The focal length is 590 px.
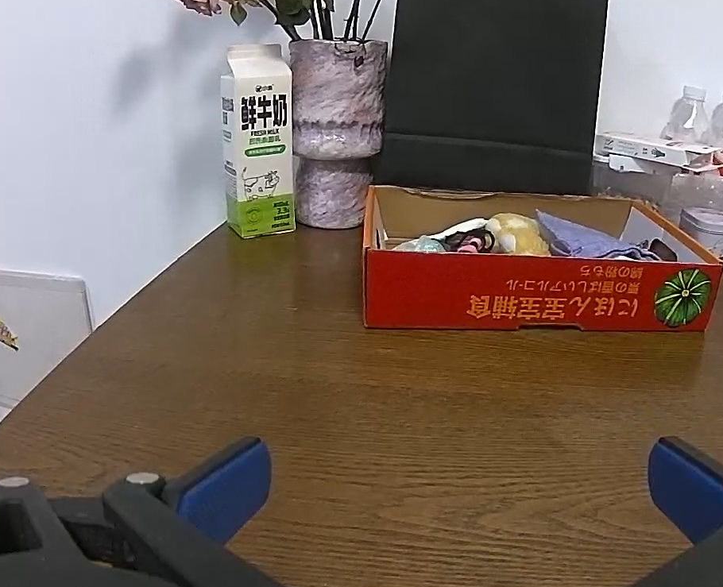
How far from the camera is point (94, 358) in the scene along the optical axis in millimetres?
457

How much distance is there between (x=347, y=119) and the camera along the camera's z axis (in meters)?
0.69

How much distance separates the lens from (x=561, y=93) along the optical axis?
2.098 ft

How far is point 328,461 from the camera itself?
0.35 meters

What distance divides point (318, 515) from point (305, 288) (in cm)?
31.0

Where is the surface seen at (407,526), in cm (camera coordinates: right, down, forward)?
(2.1, 12.2, 29.5)

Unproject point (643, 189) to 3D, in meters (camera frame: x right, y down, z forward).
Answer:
(0.348, -0.132, 0.672)

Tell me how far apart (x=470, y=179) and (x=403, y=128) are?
103 mm

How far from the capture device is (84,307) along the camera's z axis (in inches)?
40.23

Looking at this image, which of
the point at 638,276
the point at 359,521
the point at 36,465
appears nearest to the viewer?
the point at 359,521

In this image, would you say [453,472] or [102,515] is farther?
[453,472]

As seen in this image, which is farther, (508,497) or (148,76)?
(148,76)

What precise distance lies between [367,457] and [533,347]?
0.629 feet

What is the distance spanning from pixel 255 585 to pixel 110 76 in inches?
37.96

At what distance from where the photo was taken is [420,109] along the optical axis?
68.5 centimetres

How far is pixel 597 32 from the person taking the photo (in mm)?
598

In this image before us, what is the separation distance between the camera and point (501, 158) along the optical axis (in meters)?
0.69

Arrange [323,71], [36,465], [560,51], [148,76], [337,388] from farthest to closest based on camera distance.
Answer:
[148,76] > [323,71] > [560,51] > [337,388] > [36,465]

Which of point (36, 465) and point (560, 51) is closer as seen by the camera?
point (36, 465)

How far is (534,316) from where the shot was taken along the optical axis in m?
0.49

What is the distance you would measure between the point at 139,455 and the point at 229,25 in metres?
0.66

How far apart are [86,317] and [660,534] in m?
1.02

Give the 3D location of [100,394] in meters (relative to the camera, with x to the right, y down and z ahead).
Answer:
(-0.197, 0.073, 0.408)
